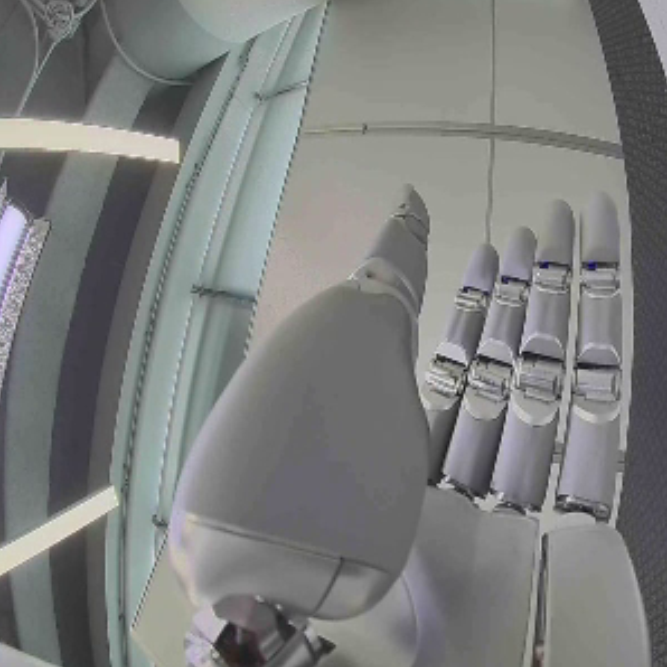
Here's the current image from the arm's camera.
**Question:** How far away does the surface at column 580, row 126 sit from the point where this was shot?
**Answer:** approximately 697 mm

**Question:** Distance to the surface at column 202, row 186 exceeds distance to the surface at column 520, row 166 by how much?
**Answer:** approximately 1155 mm

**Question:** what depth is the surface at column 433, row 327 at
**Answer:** approximately 843 mm

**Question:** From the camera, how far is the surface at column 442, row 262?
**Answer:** approximately 911 mm

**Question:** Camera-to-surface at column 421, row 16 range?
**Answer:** approximately 1017 mm

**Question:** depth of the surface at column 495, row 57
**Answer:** approximately 851 mm

